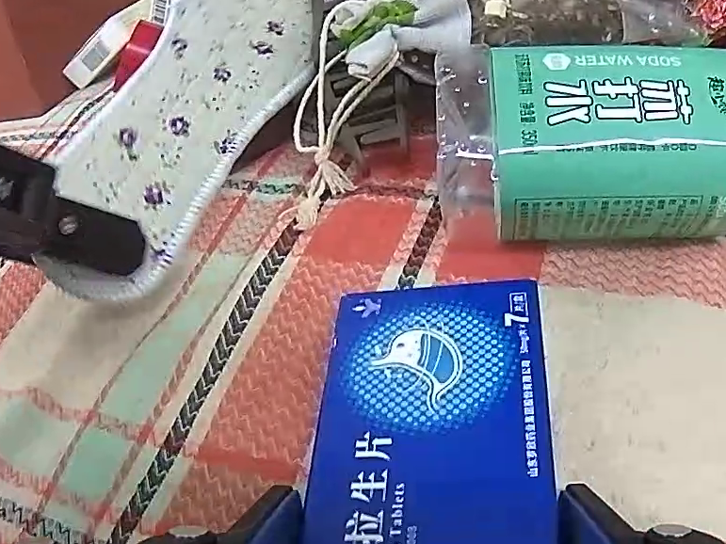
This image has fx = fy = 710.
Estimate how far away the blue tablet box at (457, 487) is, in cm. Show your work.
Real span ≈ 4.8 cm
Edges: (303, 491), (557, 486)
Span in pixels = sqrt((557 - 303)^2 + (491 - 486)^2) = 254 px
Distance from the camera = focal length * real span / span in pixels = 710 * 4.8 / 254 = 13.4 cm
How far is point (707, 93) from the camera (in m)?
0.189
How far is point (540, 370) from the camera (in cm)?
14.7
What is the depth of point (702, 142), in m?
0.188
